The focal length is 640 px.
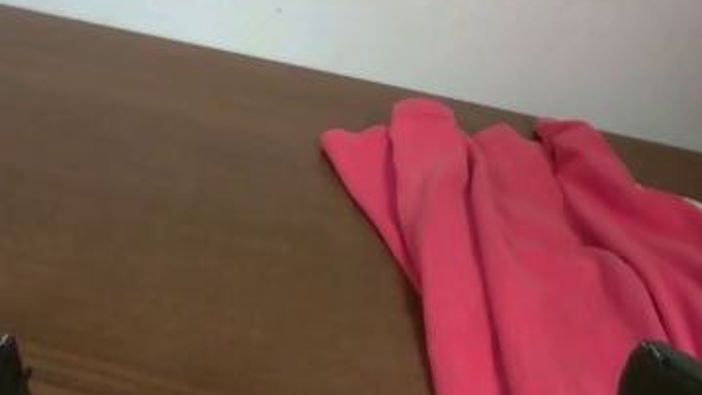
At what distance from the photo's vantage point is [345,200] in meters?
0.452

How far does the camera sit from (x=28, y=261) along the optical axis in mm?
342

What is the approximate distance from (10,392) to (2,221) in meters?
0.311

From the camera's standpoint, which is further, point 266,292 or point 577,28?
point 577,28

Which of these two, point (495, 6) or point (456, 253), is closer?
point (456, 253)

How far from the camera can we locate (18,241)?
0.351 meters

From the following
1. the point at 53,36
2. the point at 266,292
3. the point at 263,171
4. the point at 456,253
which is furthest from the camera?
the point at 53,36

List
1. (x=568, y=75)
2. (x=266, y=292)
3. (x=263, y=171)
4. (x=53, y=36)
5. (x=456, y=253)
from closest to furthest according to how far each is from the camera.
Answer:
(x=266, y=292)
(x=456, y=253)
(x=263, y=171)
(x=53, y=36)
(x=568, y=75)

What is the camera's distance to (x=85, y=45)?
56.9 centimetres

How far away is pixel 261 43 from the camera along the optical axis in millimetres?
616

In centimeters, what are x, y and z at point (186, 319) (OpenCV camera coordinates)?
(-8.5, 6.3, 33.2)

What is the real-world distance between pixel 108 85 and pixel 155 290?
24.4 centimetres

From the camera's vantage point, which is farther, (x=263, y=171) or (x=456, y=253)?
(x=263, y=171)

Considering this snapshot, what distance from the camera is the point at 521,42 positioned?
0.600m

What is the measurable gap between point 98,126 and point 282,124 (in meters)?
0.144

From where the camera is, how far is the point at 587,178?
0.499m

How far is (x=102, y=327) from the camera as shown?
0.316 meters

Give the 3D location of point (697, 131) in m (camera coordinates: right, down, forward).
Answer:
(0.344, -0.066, 0.640)

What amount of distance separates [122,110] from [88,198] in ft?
0.386

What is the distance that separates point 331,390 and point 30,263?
0.176 meters

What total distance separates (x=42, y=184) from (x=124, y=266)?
0.308ft

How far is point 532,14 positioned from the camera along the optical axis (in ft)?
1.916

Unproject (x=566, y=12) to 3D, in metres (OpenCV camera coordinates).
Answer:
(0.198, -0.171, 0.581)
